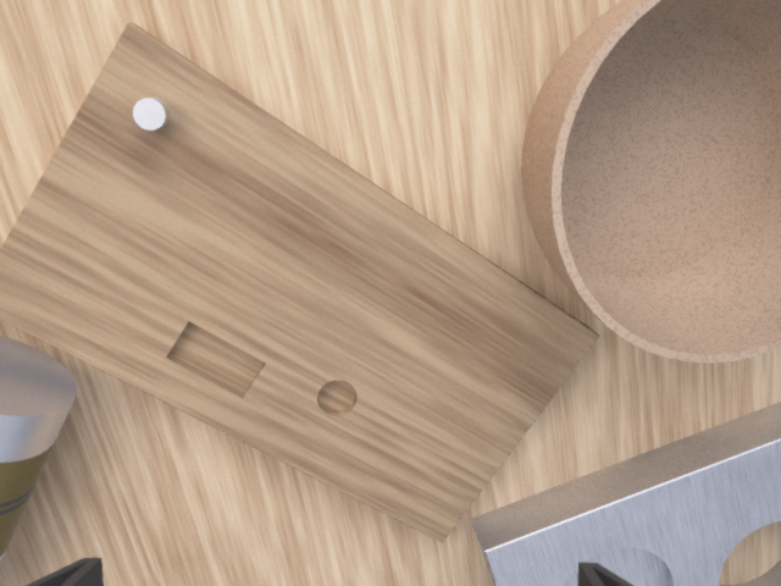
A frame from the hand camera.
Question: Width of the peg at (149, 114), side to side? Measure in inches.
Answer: 0.3

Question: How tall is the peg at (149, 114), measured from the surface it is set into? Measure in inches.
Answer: 0.3

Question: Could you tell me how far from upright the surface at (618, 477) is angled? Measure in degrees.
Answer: 0

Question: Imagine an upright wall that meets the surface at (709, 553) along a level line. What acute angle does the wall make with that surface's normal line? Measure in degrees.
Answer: 0

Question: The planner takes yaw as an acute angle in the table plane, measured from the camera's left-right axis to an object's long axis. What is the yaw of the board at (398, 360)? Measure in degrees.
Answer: 34

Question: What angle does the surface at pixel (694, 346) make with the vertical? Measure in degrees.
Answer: 1

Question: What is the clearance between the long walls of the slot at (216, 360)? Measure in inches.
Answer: 0.6

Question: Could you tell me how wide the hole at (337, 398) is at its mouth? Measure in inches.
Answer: 0.5

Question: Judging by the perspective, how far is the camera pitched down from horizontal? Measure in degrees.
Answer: 71

